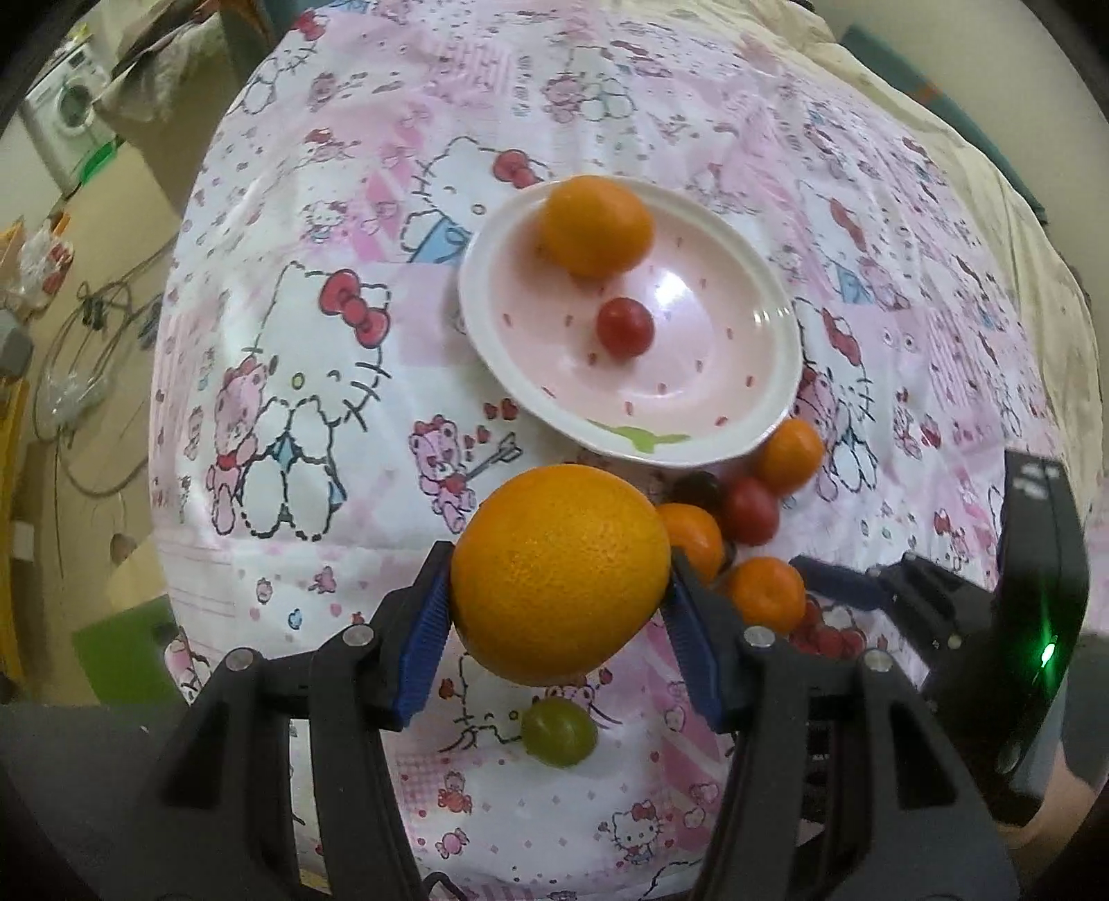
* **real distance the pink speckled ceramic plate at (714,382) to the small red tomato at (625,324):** 0.07 metres
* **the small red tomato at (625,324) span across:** 0.03 metres
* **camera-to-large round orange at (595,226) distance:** 0.20 metres
